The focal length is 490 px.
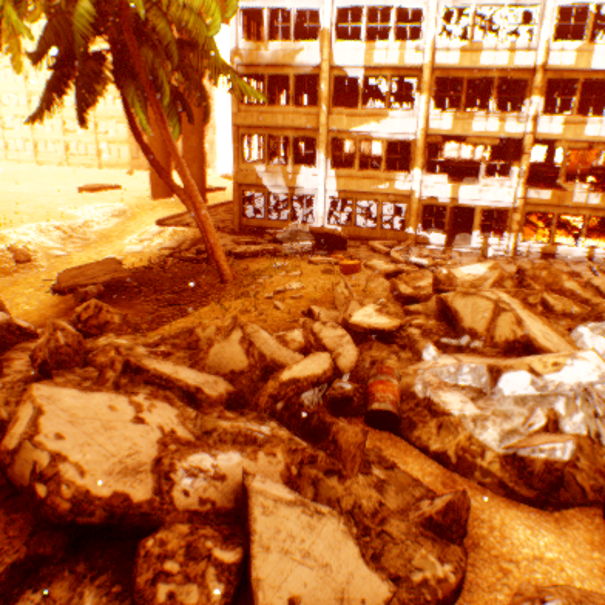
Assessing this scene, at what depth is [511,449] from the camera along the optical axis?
679 cm

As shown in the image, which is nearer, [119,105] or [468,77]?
[468,77]

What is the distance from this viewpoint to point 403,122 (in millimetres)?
24041

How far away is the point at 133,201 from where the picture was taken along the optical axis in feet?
126

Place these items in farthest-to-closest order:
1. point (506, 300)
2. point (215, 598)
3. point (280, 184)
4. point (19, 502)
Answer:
1. point (280, 184)
2. point (506, 300)
3. point (19, 502)
4. point (215, 598)

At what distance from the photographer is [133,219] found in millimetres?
34530

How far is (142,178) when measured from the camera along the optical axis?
56197 millimetres

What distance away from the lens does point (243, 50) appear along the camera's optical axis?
25.5 m

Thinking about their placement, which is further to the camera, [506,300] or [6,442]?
[506,300]

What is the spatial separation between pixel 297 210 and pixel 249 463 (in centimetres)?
2968

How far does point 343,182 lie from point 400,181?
3000 mm

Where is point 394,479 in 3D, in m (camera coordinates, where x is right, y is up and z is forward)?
(1.29, -2.44, 6.81)

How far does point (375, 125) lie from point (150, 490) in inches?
896

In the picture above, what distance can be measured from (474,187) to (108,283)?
17331 mm

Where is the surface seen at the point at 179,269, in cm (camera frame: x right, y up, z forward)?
(-506, 141, 2097)

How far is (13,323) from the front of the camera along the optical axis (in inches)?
329

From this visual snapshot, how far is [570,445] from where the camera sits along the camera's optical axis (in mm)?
6173

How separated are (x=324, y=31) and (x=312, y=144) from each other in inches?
650

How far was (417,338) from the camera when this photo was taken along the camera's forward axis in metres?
9.99

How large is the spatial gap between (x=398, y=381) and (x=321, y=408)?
1.41 m

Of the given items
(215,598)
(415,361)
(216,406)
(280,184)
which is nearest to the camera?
(215,598)

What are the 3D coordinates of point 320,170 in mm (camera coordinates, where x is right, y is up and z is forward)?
(1002, 6995, 25953)

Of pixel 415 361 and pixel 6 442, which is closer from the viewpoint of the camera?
pixel 6 442
